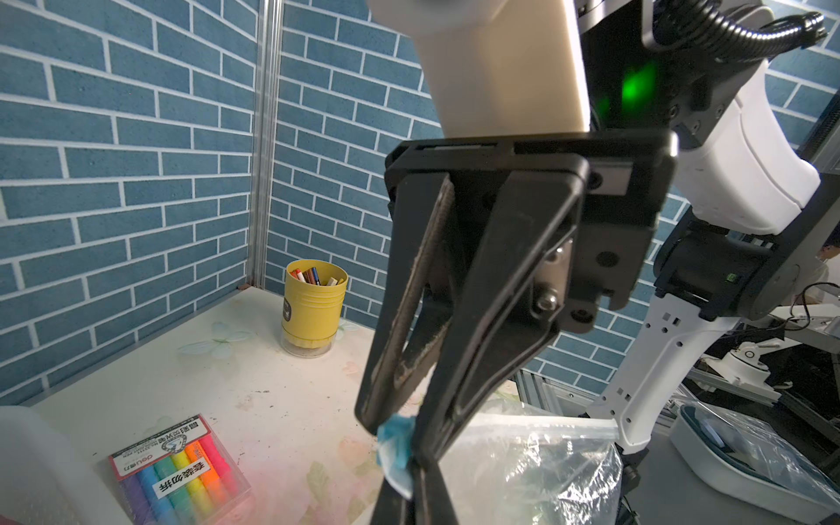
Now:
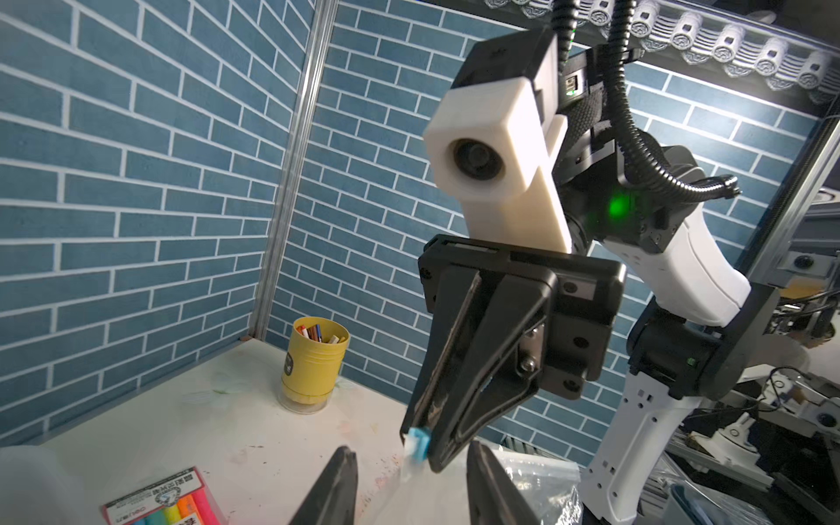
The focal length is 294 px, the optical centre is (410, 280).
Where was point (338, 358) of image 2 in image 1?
[338, 301]
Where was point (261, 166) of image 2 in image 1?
[229, 87]
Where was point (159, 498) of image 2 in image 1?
[165, 446]
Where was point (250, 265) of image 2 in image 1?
[235, 208]
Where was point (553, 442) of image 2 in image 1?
[562, 372]
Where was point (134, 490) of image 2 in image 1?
[139, 440]
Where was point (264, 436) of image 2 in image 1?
[270, 380]
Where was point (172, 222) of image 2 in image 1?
[132, 159]
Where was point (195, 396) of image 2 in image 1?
[196, 345]
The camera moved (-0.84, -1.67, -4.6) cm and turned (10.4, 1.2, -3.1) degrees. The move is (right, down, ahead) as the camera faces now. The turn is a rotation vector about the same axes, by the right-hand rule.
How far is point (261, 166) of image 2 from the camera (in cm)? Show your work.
Same point in image 1: (229, 87)
Lens distortion: small, but non-square pixels can throw off triangulation
Estimated depth ~ 64.2 cm
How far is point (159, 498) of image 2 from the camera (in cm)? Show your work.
Same point in image 1: (165, 446)
Lens distortion: small, but non-square pixels can throw off triangulation
Estimated depth ~ 35.9 cm
